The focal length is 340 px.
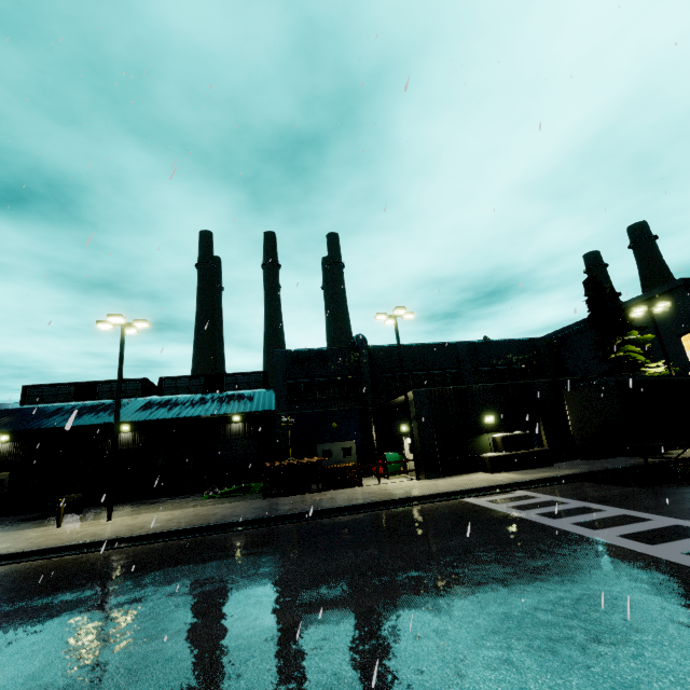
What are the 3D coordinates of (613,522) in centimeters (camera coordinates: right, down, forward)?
(722, 476, 927)

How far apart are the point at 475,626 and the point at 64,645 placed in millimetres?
6706

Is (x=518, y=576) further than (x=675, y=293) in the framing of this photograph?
No

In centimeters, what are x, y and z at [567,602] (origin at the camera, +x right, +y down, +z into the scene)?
(355, 410, 550)

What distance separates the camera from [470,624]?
16.9 ft

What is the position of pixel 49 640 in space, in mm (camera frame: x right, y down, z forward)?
(-5110, 5110, 5957)

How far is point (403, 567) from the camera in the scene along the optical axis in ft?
25.0

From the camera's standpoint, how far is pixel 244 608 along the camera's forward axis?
643 cm

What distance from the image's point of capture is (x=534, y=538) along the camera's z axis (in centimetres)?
863

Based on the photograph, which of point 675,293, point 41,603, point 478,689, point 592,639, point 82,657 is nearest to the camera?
point 478,689

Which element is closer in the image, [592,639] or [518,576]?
[592,639]

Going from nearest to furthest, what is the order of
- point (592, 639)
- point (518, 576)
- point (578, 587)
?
point (592, 639), point (578, 587), point (518, 576)

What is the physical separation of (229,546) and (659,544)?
11.1m

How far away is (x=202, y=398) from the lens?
104ft

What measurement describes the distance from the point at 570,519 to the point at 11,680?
12348 millimetres

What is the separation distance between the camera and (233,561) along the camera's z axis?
927 centimetres

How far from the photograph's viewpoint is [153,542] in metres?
12.1

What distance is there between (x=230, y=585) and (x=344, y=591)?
2696 mm

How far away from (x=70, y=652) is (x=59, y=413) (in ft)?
96.3

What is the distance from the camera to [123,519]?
1628 cm

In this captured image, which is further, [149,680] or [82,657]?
[82,657]

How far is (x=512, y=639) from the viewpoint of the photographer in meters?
4.69

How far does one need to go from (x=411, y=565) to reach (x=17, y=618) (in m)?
8.19
